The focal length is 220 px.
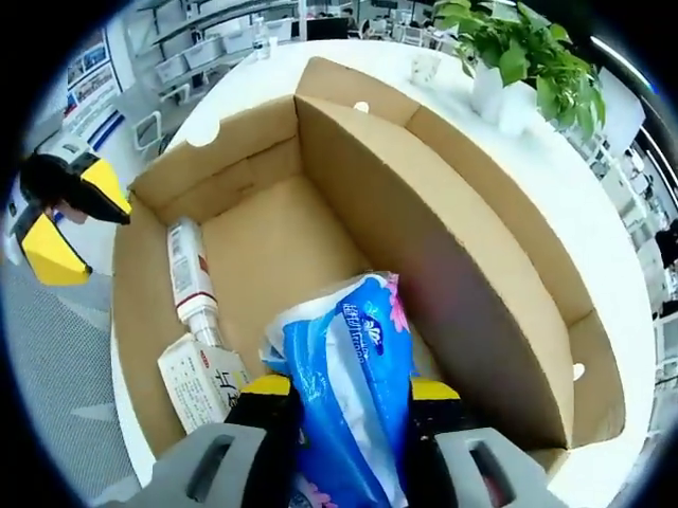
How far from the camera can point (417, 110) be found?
20.5 centimetres

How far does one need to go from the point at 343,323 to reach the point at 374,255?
0.270ft

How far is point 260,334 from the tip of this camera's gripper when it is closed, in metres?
0.077

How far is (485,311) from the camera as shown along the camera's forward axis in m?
0.081

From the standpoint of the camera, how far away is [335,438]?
0.203ft

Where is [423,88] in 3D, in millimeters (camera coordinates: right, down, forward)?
(164, -410, 354)

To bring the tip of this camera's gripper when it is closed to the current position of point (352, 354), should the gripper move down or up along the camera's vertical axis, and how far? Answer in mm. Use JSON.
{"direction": "up", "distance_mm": 26}

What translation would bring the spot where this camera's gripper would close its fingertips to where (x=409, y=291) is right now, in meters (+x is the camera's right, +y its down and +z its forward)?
(0.026, -0.043, 0.008)

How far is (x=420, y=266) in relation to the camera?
11.3 cm

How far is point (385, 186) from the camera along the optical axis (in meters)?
0.106

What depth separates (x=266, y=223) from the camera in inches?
7.20

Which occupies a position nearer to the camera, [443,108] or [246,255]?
[246,255]

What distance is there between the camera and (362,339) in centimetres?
7.8

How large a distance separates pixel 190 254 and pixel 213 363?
0.092 m

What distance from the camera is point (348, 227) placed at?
0.580 feet

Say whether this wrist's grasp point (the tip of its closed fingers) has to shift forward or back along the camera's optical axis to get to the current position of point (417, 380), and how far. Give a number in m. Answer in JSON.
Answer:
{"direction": "back", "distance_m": 0.039}

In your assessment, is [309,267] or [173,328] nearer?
[173,328]

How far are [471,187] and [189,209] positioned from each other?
0.273 metres

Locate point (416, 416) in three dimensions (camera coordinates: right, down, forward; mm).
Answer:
(24, 52, 66)

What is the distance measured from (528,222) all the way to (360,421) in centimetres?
21.6

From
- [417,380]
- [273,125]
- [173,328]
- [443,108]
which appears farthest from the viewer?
[443,108]

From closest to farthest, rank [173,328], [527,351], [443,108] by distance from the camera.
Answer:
[527,351] < [173,328] < [443,108]

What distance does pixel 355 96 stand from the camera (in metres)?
0.161

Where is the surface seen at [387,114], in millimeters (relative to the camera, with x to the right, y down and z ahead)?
(41, -171, 197)

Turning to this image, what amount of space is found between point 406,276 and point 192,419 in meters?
0.140

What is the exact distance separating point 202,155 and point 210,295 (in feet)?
0.354
